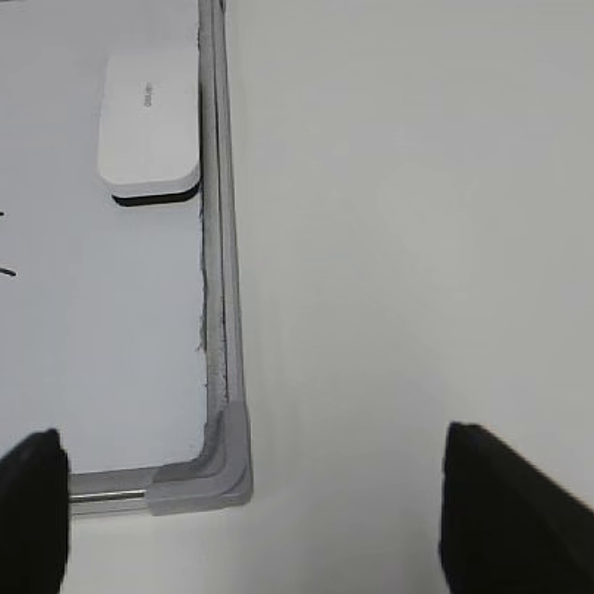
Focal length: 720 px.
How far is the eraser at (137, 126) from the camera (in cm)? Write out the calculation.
Real span ≈ 6.3 cm
Opposite edges: (99, 126), (200, 126)
Span in the image = 200 − 99 = 101 px
Distance from the camera = focal length × real span / span in the image = 720 × 6.3 / 101 = 44.9 cm
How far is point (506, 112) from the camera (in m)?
0.48
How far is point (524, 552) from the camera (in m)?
0.09
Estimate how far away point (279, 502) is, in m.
0.34
